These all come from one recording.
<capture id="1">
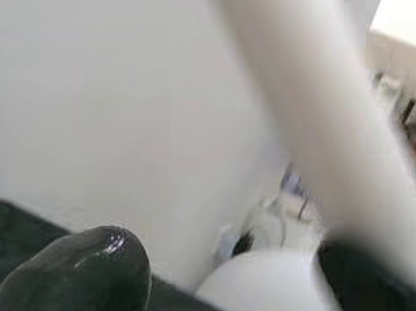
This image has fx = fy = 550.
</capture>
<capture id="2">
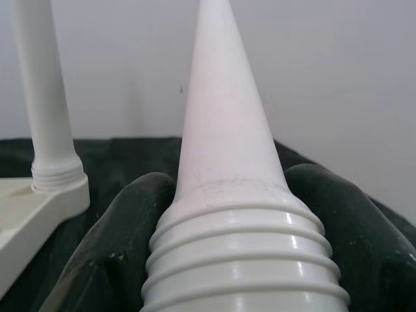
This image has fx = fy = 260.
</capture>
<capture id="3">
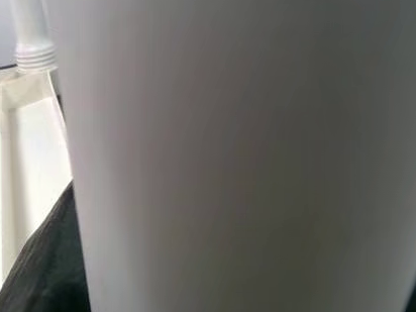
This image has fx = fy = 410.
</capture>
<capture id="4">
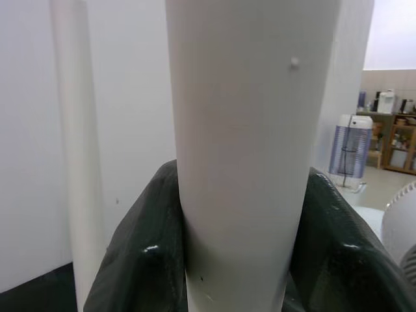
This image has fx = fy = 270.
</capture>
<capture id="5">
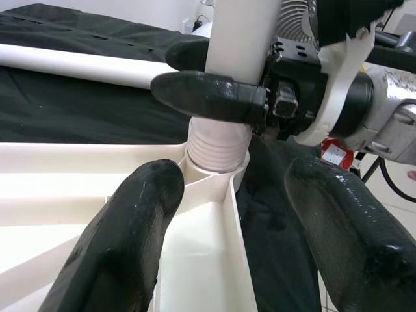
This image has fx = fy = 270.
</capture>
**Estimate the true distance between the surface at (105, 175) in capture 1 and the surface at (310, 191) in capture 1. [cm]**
about 66.5 cm

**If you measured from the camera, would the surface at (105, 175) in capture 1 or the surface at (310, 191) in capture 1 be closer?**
the surface at (310, 191) in capture 1

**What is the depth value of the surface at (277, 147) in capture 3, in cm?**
about 4.8 cm

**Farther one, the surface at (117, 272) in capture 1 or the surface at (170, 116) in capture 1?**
the surface at (170, 116) in capture 1

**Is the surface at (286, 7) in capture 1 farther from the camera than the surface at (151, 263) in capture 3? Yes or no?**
yes

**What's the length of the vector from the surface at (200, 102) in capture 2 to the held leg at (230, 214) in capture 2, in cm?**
about 4.3 cm

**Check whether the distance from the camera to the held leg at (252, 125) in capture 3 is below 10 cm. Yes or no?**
yes

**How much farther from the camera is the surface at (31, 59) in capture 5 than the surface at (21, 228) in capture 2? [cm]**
8.5 cm

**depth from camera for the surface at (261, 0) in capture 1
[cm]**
about 18.3 cm

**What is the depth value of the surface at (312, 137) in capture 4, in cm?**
about 5.7 cm

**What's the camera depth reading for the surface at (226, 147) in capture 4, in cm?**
about 5.4 cm

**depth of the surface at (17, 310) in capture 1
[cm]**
about 6.8 cm

